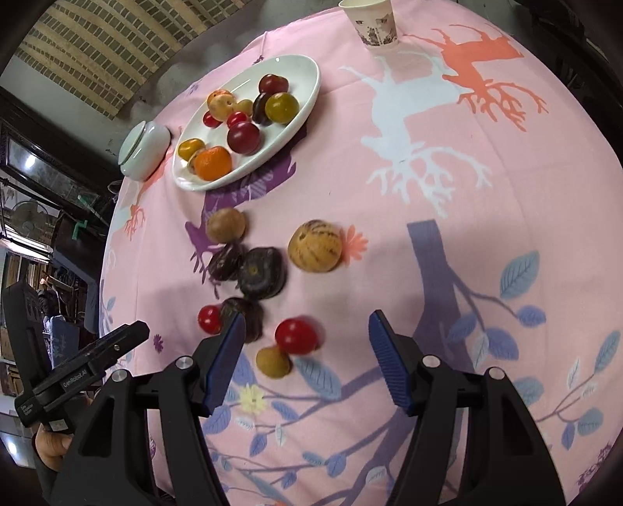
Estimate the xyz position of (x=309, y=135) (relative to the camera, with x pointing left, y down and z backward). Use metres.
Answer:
(-0.001, -0.132, -0.243)

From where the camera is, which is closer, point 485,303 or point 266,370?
point 485,303

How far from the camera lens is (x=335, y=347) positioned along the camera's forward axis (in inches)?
6.98

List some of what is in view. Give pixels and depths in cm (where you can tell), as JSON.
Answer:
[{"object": "pale lidded ceramic jar", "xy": [143, 150], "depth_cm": 36.5}, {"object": "striped tan fruit", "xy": [315, 245], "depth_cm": 17.1}, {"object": "paper cup", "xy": [373, 23]}, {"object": "small yellow fruit", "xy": [273, 362], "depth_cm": 17.5}, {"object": "white oval plate", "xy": [307, 97]}]

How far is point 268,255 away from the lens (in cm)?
20.2

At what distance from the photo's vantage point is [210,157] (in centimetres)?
24.5

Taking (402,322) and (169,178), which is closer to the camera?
(402,322)

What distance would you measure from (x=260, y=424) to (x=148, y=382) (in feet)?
0.540

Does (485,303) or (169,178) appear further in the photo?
(169,178)

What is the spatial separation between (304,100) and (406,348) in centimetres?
28.9

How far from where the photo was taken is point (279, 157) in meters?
0.252

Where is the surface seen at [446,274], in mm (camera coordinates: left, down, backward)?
(-101, 14, -154)

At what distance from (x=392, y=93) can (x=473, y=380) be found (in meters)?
0.268

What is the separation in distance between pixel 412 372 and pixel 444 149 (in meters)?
0.186

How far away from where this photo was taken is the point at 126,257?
369mm

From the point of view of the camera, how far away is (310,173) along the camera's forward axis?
0.749 feet

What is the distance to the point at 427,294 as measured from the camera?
0.158 m

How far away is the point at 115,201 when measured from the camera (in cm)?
89.5
